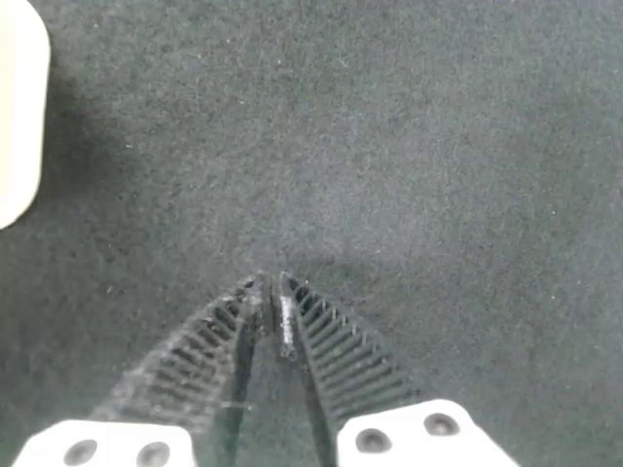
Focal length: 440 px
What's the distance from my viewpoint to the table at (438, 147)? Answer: I'd say 14.6 centimetres.
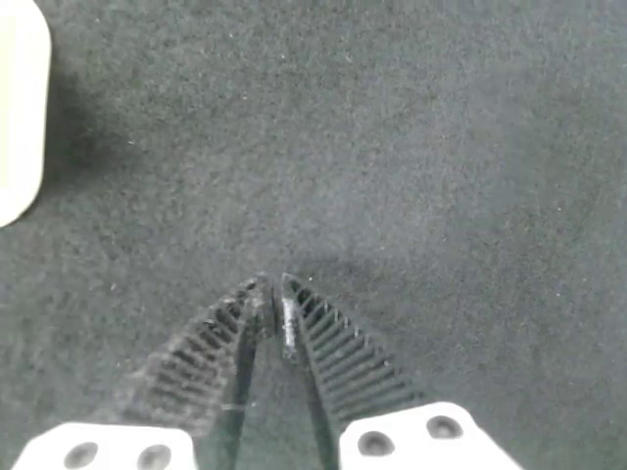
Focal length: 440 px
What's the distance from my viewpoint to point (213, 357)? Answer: I'd say 9.6 centimetres.
